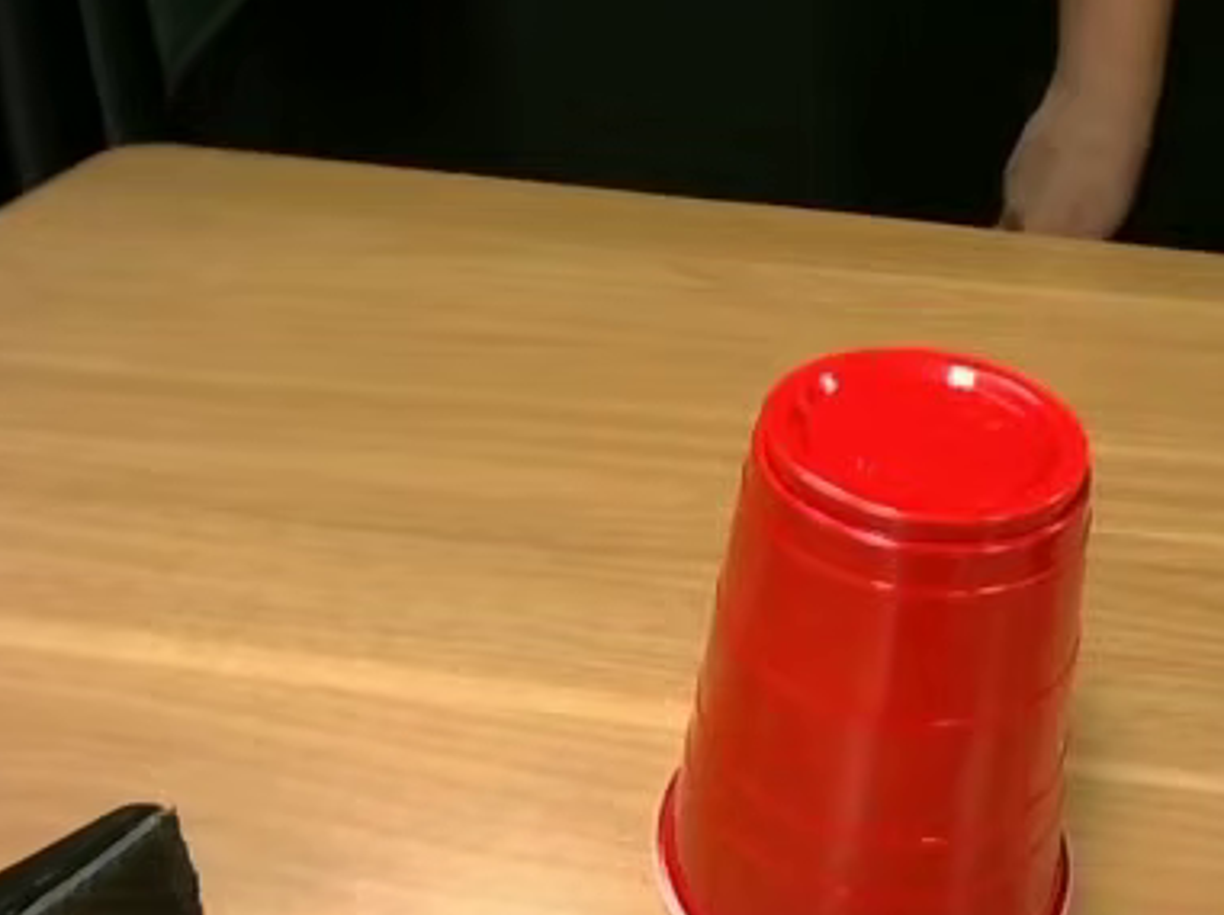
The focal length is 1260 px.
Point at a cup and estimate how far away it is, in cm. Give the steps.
Pixel: (865, 855)
Opposite edges: (702, 676), (1065, 696)
Span in the image = √((1065 - 702)² + (696 - 676)²) = 364 px
Actual span ≈ 7.0 cm
Distance from the camera = focal length × actual span / span in the image = 1260 × 7.0 / 364 = 24.2 cm
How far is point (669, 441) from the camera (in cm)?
43.4
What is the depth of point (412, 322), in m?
0.495
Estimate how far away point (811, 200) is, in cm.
70.0
